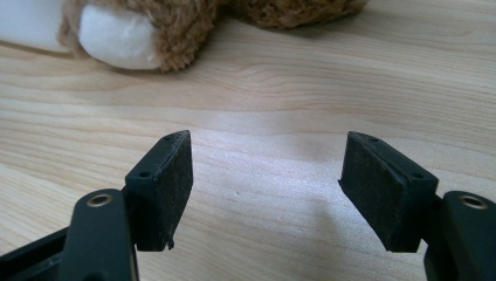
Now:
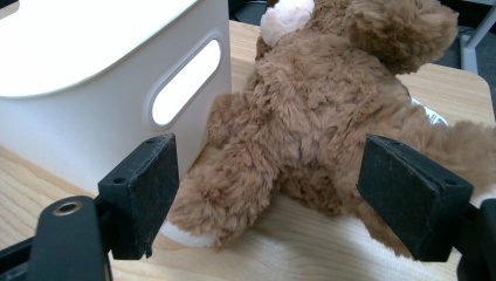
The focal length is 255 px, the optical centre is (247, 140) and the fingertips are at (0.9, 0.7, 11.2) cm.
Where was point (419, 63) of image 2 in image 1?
out of view
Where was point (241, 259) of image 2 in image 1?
[200, 87]
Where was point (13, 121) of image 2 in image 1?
out of view
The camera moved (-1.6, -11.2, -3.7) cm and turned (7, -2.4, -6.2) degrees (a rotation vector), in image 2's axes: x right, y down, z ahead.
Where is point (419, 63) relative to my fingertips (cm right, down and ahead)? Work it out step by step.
In image 1: out of view, so can't triangulate
Depth by eye ~ 16.3 cm
Right of the camera = (x - centre x) * depth / focal length = (419 - 247) * 16.3 / 255 = 11.0 cm
Down from the camera = (y - centre y) * depth / focal length = (63 - 140) * 16.3 / 255 = -4.9 cm
Offset = (right, down, depth) - fingertips = (11.0, -4.9, 16.3) - (0.9, 0.7, 11.2) = (10.1, -5.6, 5.1) cm
If I closed now, would that point be between the fingertips? no
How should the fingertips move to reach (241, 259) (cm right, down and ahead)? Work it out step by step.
In image 1: (200, 87)
Lens distortion: small
With the camera's turn undone = (200, 87) rotated by (-7, 2.4, 6.2) degrees = (216, 115)
Shift in y = 115 - 259 = -144 px
Pixels from centre = 115 - 140 = -25 px
Depth = (focal length * move down - pixels from centre * move ahead) / shift = (255 * (-11.2) - (-25) * (-3.7)) / (-144) = (-2856 - 92.5) / (-144) = -2948.5 / (-144) = 20.5 cm
Right of the camera = (x - centre x) * depth / focal length = (241 - 247) * 20.5 / 255 = -0.5 cm
Down from the camera = (y - centre y) * depth / focal length = (259 - 140) * 20.5 / 255 = 9.6 cm
Offset = (right, down, depth) - fingertips = (-0.5, 9.6, 20.5) - (0.9, 0.7, 11.2) = (-1.4, 8.9, 9.3) cm
If I closed now, would that point be between the fingertips? no
